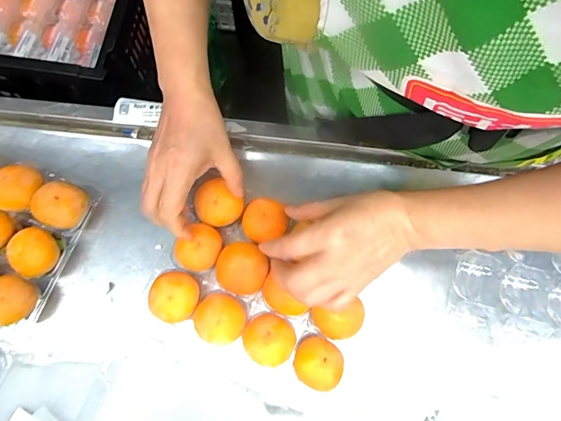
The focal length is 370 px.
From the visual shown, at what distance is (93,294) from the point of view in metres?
0.393

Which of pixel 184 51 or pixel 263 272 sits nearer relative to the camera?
pixel 184 51

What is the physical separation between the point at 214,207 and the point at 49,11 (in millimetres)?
457

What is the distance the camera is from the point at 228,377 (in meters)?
0.379

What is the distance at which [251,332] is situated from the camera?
361 millimetres

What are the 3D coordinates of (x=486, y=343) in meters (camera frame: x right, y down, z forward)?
(0.219, 0.141, 0.389)

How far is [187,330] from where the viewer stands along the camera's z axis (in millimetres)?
388

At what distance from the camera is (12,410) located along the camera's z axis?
1.150 ft

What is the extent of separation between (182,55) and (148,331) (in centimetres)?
27.2

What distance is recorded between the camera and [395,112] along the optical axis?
305 mm

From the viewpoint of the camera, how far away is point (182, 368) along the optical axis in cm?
38.0

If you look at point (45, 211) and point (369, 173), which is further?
point (369, 173)

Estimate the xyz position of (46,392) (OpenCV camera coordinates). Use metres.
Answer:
(-0.229, 0.178, 0.358)

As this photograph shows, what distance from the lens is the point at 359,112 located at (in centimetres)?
34.0

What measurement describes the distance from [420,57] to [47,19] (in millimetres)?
601

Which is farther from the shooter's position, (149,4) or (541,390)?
(541,390)

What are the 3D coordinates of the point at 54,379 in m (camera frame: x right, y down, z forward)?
(-0.224, 0.167, 0.364)

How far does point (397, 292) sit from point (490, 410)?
140 millimetres

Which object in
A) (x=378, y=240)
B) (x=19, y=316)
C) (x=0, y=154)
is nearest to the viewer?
(x=378, y=240)

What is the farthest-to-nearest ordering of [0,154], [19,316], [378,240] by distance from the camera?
1. [0,154]
2. [19,316]
3. [378,240]

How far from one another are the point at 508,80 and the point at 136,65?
53.4 centimetres

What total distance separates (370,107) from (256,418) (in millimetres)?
319

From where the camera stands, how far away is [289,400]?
0.367 metres
